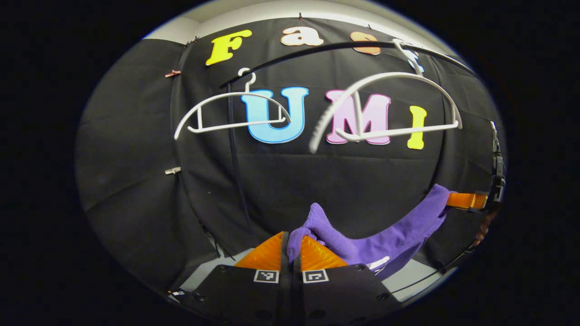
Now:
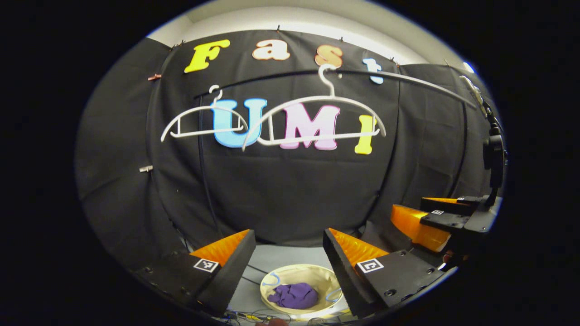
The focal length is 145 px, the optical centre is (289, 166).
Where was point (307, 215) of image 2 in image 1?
[354, 219]
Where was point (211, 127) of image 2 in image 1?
[244, 120]
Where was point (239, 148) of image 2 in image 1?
[280, 145]
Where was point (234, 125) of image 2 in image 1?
[272, 116]
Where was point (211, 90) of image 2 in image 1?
[241, 73]
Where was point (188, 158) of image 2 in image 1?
[220, 157]
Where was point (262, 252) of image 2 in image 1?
hidden
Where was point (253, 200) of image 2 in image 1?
[295, 203]
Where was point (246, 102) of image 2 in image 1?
[284, 91]
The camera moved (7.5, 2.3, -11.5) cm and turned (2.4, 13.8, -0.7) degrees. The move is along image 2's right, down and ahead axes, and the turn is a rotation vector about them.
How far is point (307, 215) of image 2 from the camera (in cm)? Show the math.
Match in image 1: (354, 219)
Lens distortion: too large to triangulate
Estimated depth ≈ 95.5 cm
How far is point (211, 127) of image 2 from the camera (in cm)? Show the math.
Match in image 1: (244, 120)
Lens distortion: too large to triangulate
Estimated depth ≈ 73.3 cm
